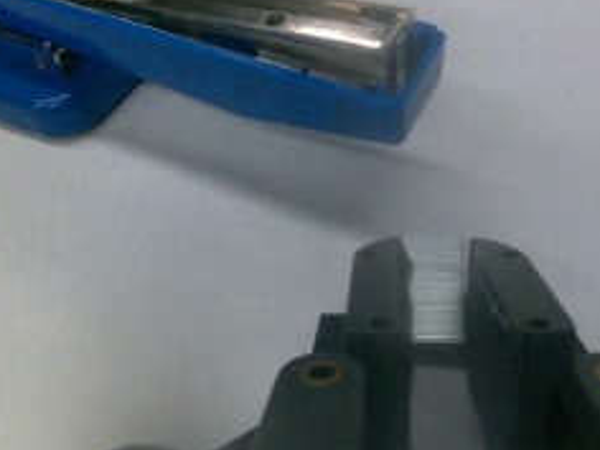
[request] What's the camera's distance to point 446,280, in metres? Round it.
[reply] 0.09 m
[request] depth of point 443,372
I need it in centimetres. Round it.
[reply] 9 cm
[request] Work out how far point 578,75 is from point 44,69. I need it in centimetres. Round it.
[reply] 14 cm
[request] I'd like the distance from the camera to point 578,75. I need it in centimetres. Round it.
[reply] 14 cm
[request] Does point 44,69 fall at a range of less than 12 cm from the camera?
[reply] no
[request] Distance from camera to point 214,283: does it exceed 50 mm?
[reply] yes
